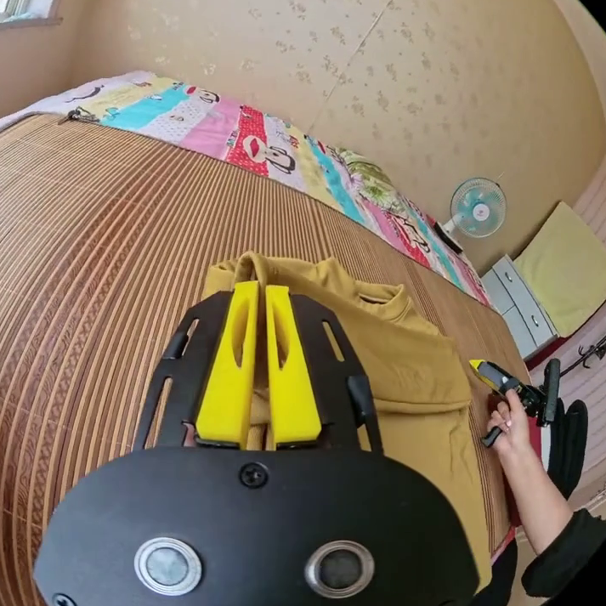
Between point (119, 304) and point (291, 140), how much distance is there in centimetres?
99.0

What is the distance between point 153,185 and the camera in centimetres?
31.6

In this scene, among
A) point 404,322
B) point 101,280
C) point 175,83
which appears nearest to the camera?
point 101,280

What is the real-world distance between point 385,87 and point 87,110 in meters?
1.34

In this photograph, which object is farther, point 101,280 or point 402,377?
point 402,377

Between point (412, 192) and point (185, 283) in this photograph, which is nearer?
point (185, 283)

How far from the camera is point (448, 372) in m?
0.41

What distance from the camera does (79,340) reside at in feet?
0.51

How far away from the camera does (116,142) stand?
32.7 cm

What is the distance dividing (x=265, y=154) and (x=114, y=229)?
0.56 meters

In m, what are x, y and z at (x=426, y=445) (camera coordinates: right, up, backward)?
(0.186, -0.207, -0.298)

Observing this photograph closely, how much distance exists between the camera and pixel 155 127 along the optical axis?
0.43 metres

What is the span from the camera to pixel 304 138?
1.02 meters

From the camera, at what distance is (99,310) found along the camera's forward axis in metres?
0.18

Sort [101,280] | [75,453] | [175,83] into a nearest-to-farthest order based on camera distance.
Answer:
[75,453]
[101,280]
[175,83]

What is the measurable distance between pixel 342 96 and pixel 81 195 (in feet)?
4.23

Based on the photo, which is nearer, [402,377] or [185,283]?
[185,283]

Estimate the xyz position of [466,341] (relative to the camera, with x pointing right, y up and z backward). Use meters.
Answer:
(0.513, -0.122, -0.665)

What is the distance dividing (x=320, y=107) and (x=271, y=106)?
0.26m

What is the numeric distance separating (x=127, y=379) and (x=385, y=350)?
1.075 feet

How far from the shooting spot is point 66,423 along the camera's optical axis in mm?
117

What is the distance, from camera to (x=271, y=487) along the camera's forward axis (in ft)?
0.15

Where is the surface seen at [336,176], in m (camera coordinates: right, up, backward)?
(0.148, 0.511, -0.904)
